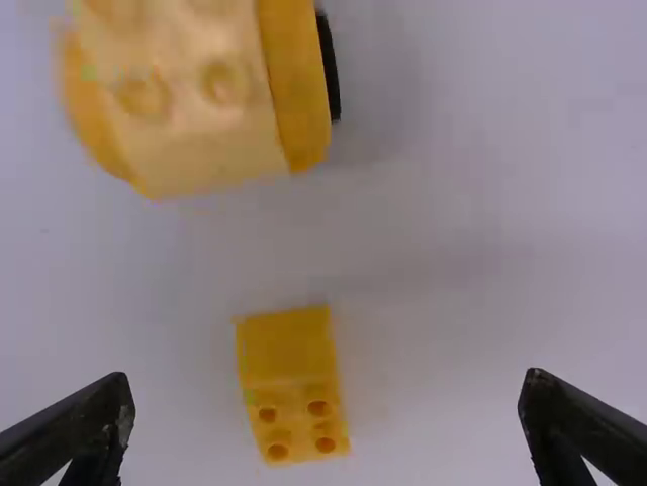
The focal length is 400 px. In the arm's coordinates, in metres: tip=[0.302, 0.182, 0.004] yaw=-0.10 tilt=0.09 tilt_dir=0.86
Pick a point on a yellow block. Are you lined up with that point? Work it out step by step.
Yellow block: at (293, 385)
Spot straight below the gripper: (320, 303)
Error right in the image ≈ -0.009 m
Error up in the image ≈ -0.016 m
Image right, in the arm's axes = (cos(yaw), sin(yaw)) = (cos(-0.10), sin(-0.10)) = (0.995, -0.100)
Image up, in the arm's axes = (-sin(yaw), cos(yaw)) = (0.100, 0.995)
Move = error right · image right + error up · image up = -0.009 · (0.995, -0.100) + (-0.016) · (0.100, 0.995) = (-0.011, -0.015) m
New position = tip + move = (0.302, 0.182) + (-0.011, -0.015) = (0.291, 0.167) m
Distance to move = √((-0.011)² + (-0.015)²) = 0.019 m
Lined up (within 0.02 m)? 0.019 < 0.02, so yes
